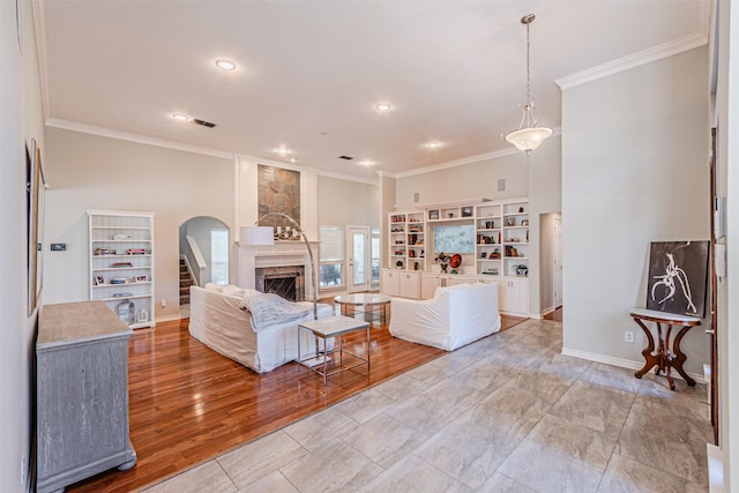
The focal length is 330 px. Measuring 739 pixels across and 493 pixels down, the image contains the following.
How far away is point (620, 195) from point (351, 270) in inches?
268

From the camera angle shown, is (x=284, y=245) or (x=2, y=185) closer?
(x=2, y=185)

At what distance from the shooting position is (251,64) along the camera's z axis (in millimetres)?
3600

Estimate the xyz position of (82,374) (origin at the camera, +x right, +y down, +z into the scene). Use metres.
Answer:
(-1.78, 0.80, 2.06)

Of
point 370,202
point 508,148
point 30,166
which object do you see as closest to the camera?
point 30,166

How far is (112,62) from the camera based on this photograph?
11.6 ft

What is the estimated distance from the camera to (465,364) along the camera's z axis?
3967mm

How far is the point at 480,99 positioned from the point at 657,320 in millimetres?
3284

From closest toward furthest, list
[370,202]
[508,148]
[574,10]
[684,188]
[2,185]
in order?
1. [2,185]
2. [574,10]
3. [684,188]
4. [508,148]
5. [370,202]

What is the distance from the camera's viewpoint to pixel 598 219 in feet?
12.7

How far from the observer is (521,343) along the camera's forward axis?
477cm

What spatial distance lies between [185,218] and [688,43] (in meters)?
7.59

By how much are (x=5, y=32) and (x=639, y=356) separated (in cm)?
536

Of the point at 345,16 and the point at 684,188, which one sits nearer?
the point at 345,16

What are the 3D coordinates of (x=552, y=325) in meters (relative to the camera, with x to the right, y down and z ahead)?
(3.18, 1.37, 5.78)

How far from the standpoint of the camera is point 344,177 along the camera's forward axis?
929 centimetres

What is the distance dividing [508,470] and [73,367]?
9.19ft

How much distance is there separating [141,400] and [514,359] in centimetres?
408

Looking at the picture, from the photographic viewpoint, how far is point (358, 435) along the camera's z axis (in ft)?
8.28

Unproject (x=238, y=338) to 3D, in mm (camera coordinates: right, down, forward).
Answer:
(-1598, 1127, 4051)

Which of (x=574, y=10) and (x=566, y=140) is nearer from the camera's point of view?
(x=574, y=10)

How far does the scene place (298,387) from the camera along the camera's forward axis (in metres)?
3.38

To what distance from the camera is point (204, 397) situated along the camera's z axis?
10.4ft
